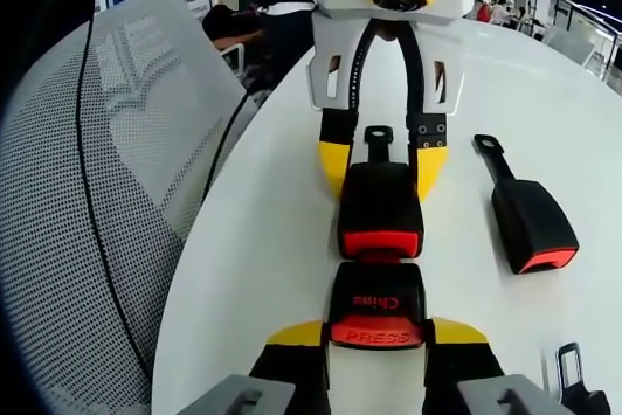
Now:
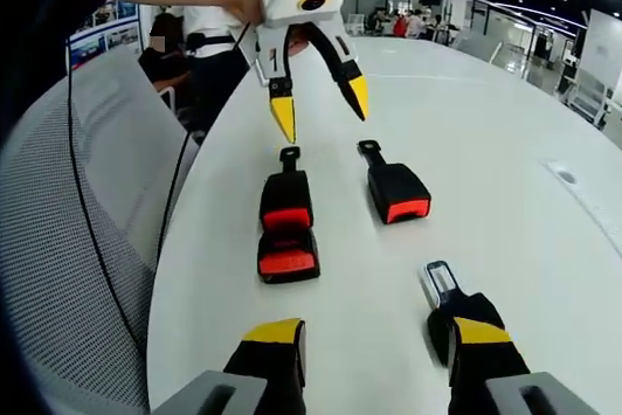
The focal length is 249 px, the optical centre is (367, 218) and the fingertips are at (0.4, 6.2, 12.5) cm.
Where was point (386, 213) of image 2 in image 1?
[523, 260]
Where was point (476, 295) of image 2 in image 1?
[598, 393]
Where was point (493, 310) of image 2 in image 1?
out of view
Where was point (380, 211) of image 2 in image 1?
[510, 250]
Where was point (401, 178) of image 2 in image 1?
[541, 207]
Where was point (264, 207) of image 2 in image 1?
[347, 216]
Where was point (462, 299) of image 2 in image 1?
[582, 398]
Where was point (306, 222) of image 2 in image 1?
[412, 251]
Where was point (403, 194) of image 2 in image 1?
[549, 237]
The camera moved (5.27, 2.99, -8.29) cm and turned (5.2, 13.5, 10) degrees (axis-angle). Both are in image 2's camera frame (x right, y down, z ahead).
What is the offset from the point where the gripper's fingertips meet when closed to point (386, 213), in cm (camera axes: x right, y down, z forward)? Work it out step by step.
In image 1: (523, 260)
Lens distortion: too large to triangulate
Depth ≈ 23.4 cm
Right of the camera = (x - centre x) * depth / focal length = (386 - 367) * 23.4 / 249 = 1.8 cm
Down from the camera = (y - centre y) * depth / focal length = (213 - 218) * 23.4 / 249 = -0.5 cm
Offset = (right, down, depth) - fingertips = (1.8, -0.5, 23.4) - (0.4, 6.2, 12.5) = (1.4, -6.7, 10.9) cm
Would closing now pinch that exact spot? no
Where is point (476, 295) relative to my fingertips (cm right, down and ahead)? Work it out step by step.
In image 1: (598, 393)
Lens distortion: too large to triangulate
Depth ≈ 16.8 cm
Right of the camera ≈ 8.2 cm
Down from the camera ≈ 5.8 cm
Offset = (right, down, depth) - fingertips = (8.2, 5.8, 16.8) - (0.4, 6.2, 12.5) = (7.8, -0.4, 4.3) cm
Would closing now pinch that exact spot? no
